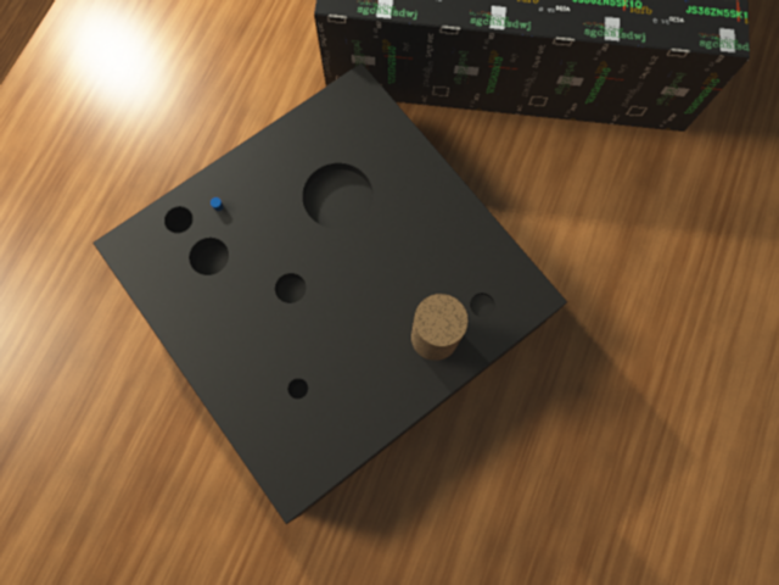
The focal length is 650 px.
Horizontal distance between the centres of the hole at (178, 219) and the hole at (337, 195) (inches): 3.8
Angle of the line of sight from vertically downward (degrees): 15
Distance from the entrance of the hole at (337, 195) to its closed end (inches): 0.4
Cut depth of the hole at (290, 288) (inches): 0.4
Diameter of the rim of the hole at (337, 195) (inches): 1.7
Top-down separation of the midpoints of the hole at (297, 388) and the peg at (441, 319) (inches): 3.2
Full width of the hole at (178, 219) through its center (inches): 0.7
